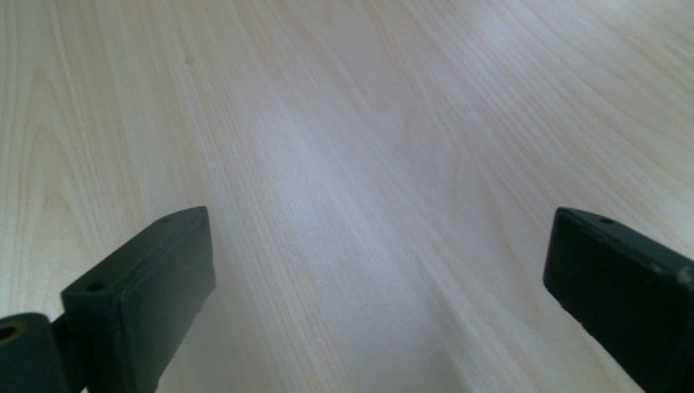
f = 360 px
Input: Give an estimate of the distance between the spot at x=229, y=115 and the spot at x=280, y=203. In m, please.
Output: 0.060 m
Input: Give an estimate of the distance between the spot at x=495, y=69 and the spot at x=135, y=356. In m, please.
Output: 0.217 m
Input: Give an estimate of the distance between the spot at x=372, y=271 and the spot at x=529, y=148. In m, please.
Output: 0.105 m
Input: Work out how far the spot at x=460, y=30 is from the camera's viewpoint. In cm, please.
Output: 22.3 cm
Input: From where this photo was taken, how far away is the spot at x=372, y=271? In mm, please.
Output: 151 mm
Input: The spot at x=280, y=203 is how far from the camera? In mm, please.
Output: 164 mm
